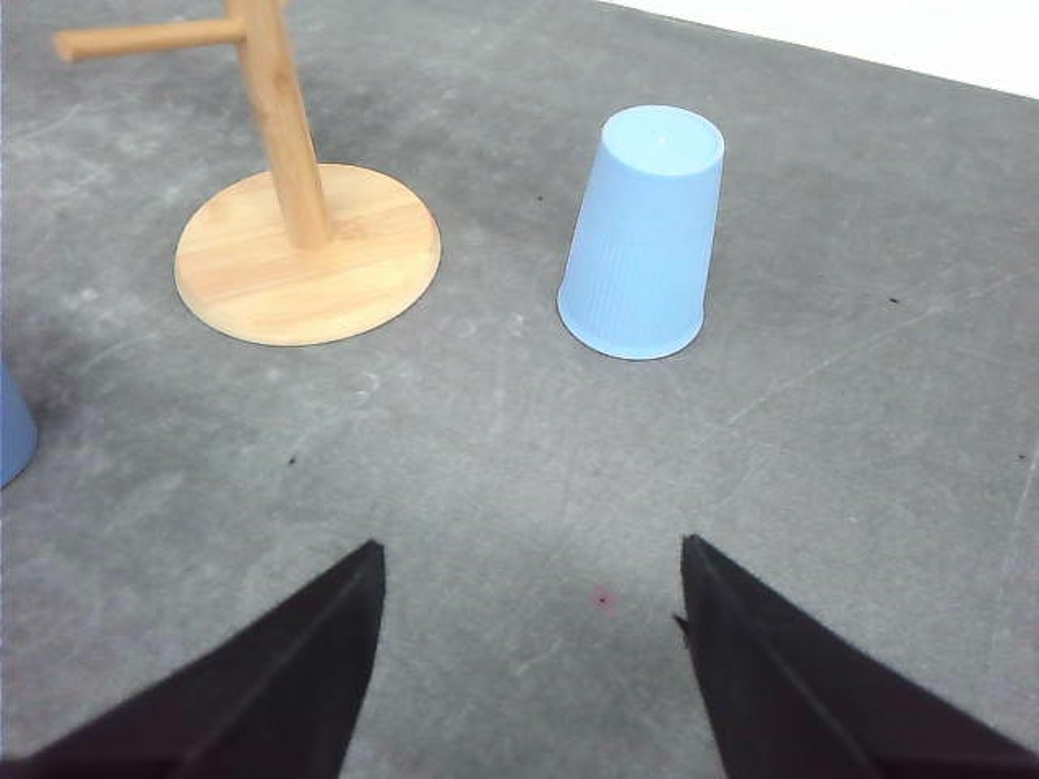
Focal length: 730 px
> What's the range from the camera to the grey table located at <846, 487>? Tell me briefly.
13.8 inches or so.
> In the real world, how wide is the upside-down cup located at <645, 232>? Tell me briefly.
roughly 2.7 inches
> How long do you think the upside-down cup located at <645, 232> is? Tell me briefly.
Estimated 5.0 inches.
